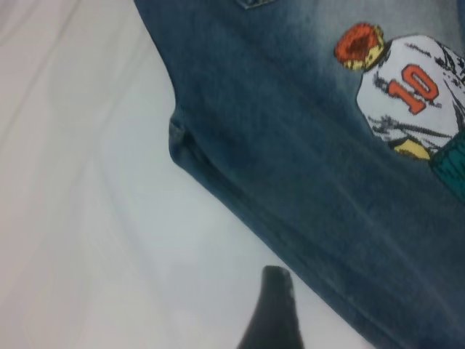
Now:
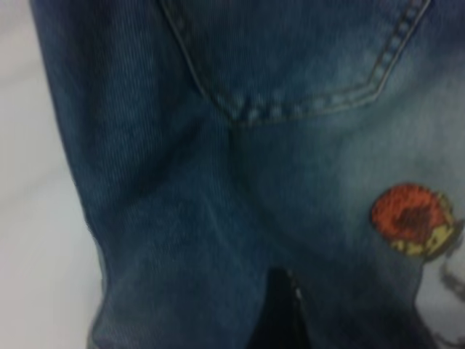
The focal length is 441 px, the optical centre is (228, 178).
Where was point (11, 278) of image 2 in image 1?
[152, 242]
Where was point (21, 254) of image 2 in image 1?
[155, 225]
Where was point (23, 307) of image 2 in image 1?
[165, 259]
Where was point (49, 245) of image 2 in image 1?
[172, 215]
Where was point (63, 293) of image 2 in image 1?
[189, 243]
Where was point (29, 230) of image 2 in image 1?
[156, 208]
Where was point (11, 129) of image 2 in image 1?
[127, 145]
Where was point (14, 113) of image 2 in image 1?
[126, 133]
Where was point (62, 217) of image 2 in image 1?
[176, 194]
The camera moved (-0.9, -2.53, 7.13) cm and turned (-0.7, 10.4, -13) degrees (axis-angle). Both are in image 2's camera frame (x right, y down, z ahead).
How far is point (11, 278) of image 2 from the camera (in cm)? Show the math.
Same point in image 1: (152, 242)
Lens distortion: small
Corrected for the turn = (152, 242) rotated by (0.7, -10.4, 13) degrees = (54, 211)
Parallax in y = 211 − 278 = -67 px
Pixels from centre = 211 − 178 = 33 px
Depth = (focal length × move down − pixels from centre × move ahead) ÷ parallax = (441 × (-2.53) − 33 × 7.13) ÷ (-67) = (-1115.73 − 235.29) ÷ (-67) = -1351.02 ÷ (-67) = 20.2 cm
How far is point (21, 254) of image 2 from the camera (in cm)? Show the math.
Same point in image 1: (155, 225)
Lens distortion: small
Corrected for the turn = (155, 225) rotated by (0.7, -10.4, 13) degrees = (61, 194)
Parallax in y = 194 − 254 = -60 px
Pixels from centre = 194 − 178 = 16 px
Depth = (focal length × move down − pixels from centre × move ahead) ÷ parallax = (441 × (-2.53) − 16 × 7.13) ÷ (-60) = (-1115.73 − 114.08) ÷ (-60) = -1229.81 ÷ (-60) = 20.5 cm
